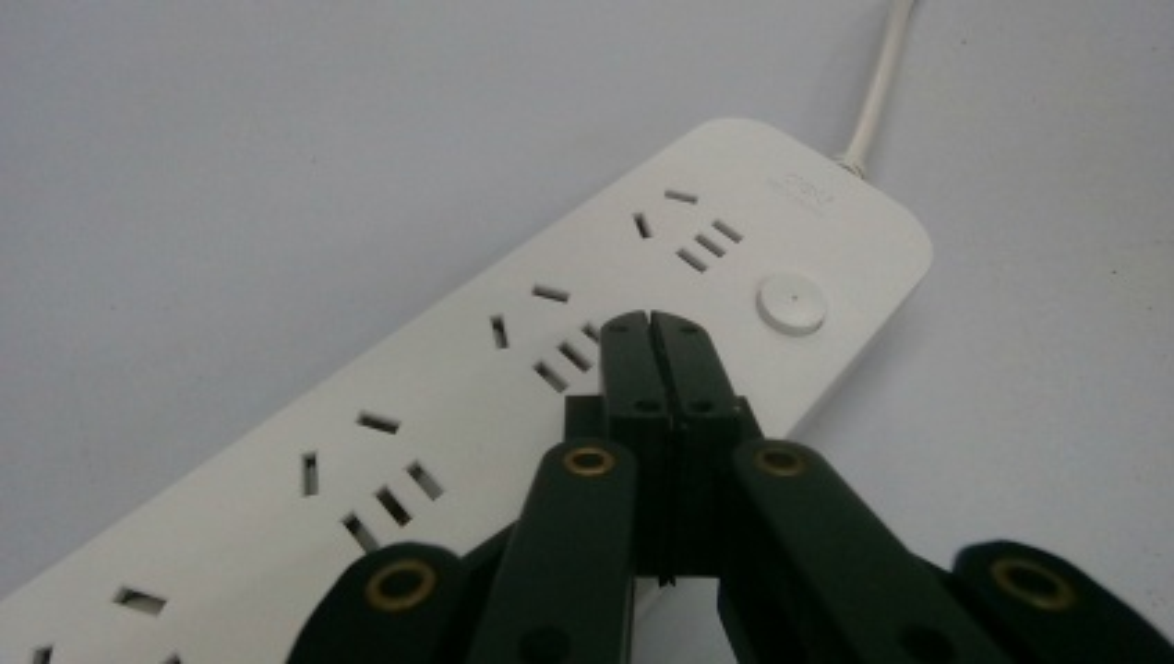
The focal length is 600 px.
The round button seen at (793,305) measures 1.4 cm across.
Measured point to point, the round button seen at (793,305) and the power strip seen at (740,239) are 2.2 cm apart.
